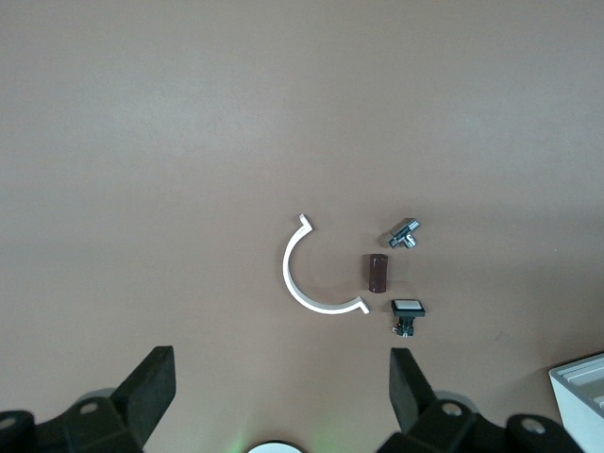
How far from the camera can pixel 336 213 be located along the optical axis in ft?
2.01

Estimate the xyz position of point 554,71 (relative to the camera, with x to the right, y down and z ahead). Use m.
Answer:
(0.384, -0.245, 0.558)

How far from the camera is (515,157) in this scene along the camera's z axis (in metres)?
0.59

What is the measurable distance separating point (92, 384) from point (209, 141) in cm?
51.3

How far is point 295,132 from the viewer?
58.6cm

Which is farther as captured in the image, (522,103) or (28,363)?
(28,363)

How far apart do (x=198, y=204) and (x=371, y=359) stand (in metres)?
0.41

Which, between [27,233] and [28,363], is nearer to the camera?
[27,233]

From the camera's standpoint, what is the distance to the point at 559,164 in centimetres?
58.7

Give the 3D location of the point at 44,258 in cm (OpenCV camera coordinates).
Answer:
(-45.9, 4.9, 63.9)

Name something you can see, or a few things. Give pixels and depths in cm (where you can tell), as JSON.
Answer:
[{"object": "white-faced button", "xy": [407, 308], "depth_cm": 61.3}, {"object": "white half-ring", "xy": [293, 289]}]

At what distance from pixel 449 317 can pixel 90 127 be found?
2.258 feet

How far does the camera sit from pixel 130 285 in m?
0.65

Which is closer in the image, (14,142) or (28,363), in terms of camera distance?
(14,142)

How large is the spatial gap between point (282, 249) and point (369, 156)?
212 millimetres

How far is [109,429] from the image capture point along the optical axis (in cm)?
10.0

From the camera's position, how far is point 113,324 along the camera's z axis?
663 millimetres

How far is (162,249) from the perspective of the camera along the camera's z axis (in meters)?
0.63
